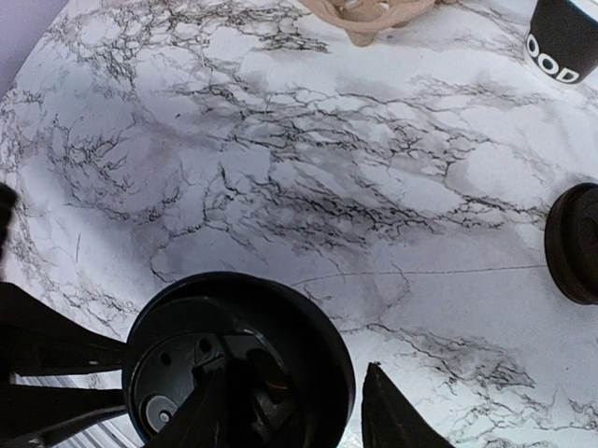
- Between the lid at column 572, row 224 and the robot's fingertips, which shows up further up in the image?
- the lid at column 572, row 224
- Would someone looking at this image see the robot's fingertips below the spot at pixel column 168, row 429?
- no
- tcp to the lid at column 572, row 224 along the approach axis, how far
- 79 millimetres
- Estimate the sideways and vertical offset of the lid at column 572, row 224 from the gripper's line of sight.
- 187 millimetres right / 16 millimetres up
